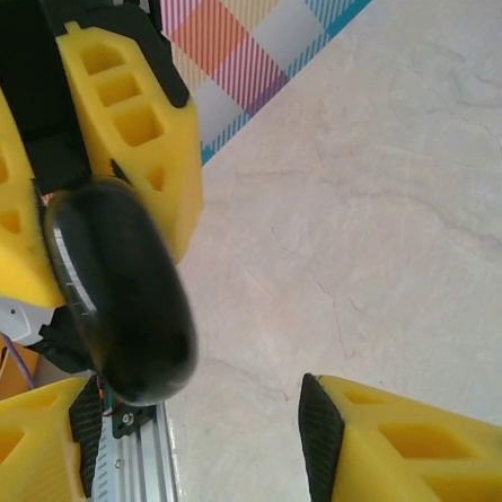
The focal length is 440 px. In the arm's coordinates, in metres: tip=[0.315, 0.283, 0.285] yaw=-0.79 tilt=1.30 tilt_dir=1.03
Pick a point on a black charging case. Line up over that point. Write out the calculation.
Black charging case: pixel (124, 288)
Going straight down, the gripper lands at: (199, 399)
Gap right in the image ≈ 0.011 m (measured parallel to the ground, though from here the point appears left of the landing spot)
Gap up in the image ≈ 0.008 m
Image right, in the arm's axes = (cos(yaw), sin(yaw)) = (cos(-0.79), sin(-0.79)) = (0.704, -0.710)
Image up, in the arm's axes = (-sin(yaw), cos(yaw)) = (0.710, 0.704)
Move = gap right × image right + gap up × image up = 0.011 × (0.704, -0.710) + 0.008 × (0.710, 0.704) = (0.013, -0.002) m
New position = tip + move = (0.315, 0.283) + (0.013, -0.002) = (0.328, 0.281) m
Distance to move = √(0.013² + (-0.002)²) = 0.013 m
Lined up before moving (within 0.02 m)? 0.013 < 0.02, so yes
